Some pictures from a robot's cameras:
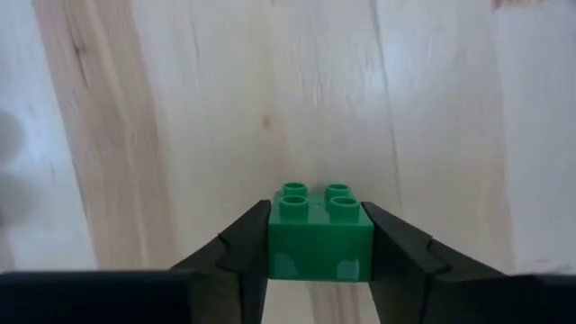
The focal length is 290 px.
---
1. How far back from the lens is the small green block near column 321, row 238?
9 cm
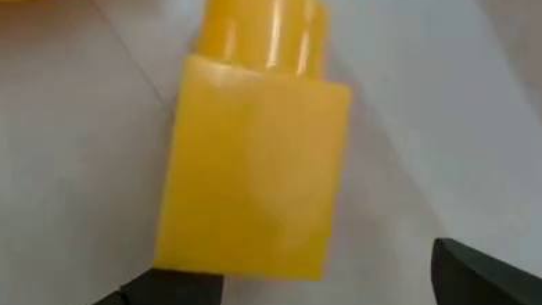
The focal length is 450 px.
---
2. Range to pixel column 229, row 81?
8 cm
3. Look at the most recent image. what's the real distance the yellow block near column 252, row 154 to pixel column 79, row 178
5 cm
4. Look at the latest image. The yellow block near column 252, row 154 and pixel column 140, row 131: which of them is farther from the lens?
pixel column 140, row 131
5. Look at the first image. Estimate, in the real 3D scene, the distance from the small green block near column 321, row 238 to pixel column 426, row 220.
6 cm
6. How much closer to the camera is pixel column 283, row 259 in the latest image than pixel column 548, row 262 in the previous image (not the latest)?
4 cm
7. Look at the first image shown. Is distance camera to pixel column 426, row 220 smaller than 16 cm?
yes
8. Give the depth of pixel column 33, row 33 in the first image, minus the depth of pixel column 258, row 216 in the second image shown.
3 cm
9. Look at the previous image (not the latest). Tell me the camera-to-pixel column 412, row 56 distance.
11 cm
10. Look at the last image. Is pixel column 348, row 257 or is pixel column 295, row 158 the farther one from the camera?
pixel column 348, row 257
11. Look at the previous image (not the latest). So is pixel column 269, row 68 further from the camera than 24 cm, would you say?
no
